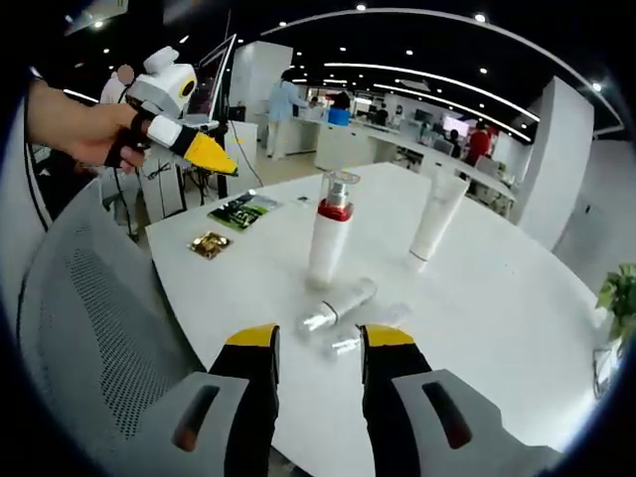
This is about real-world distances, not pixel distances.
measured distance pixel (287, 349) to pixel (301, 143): 389.9 cm
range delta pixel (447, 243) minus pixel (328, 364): 25.0 cm
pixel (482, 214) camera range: 71.4 cm
